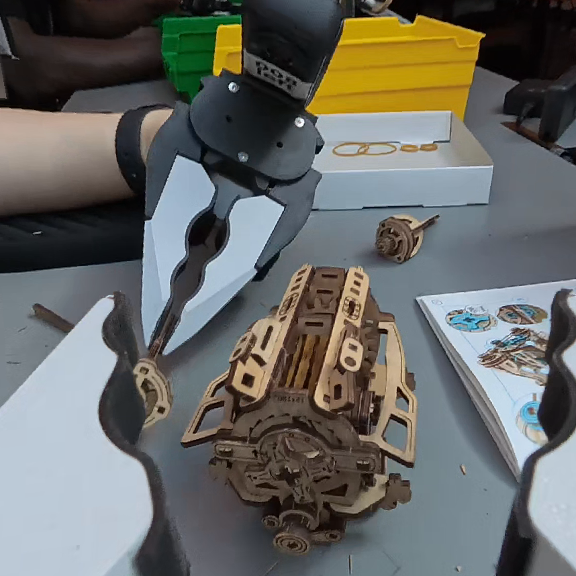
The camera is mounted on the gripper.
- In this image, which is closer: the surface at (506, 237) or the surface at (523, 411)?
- the surface at (523, 411)
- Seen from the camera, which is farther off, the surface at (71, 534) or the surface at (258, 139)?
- the surface at (258, 139)
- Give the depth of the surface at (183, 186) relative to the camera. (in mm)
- 297 mm
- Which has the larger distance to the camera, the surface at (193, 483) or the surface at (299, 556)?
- the surface at (193, 483)
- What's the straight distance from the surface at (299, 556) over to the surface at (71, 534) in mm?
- 146 mm
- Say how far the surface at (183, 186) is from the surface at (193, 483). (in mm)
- 151 mm
